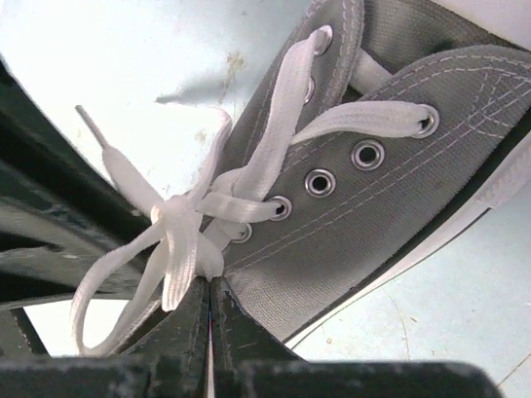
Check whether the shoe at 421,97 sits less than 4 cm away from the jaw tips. no
